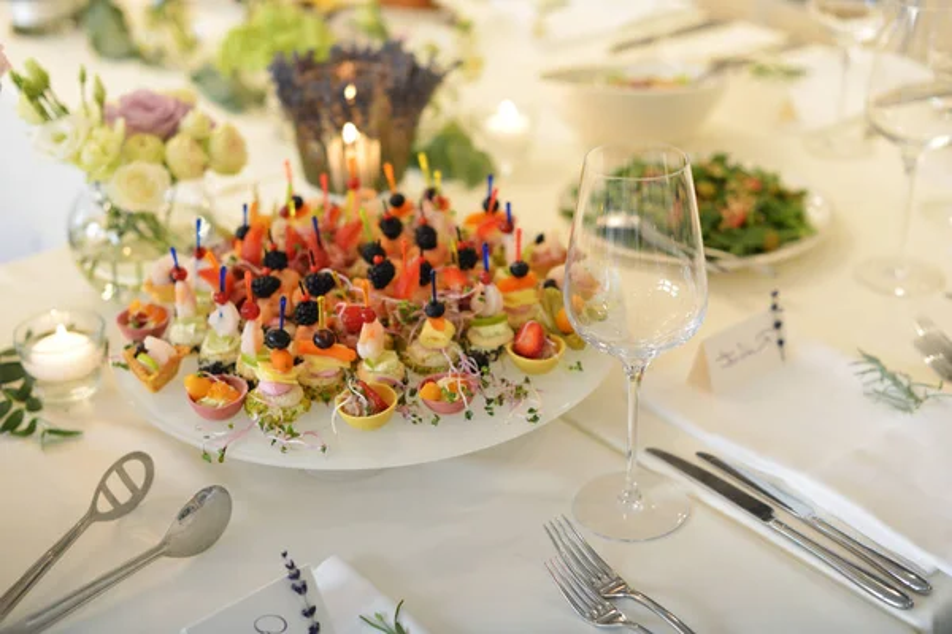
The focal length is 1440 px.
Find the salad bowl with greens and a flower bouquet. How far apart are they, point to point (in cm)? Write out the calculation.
Salad bowl with greens: at (732, 213), depth ≈ 116.4 cm
Flower bouquet: at (124, 168), depth ≈ 106.3 cm
Offset in the image plane ≈ 46.6 cm
Depth offset = 116.4 − 106.3 = 10.1 cm
Total distance = √(offset in the image plane² + depth offset²) = √(46.6² + 10.1²) = 47.7 cm
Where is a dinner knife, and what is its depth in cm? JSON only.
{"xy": [790, 533], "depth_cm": 85.6}
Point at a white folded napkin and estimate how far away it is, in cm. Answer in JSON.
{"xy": [832, 447], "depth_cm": 92.5}
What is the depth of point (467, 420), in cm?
92.1
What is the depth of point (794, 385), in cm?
98.7
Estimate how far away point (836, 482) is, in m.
0.890
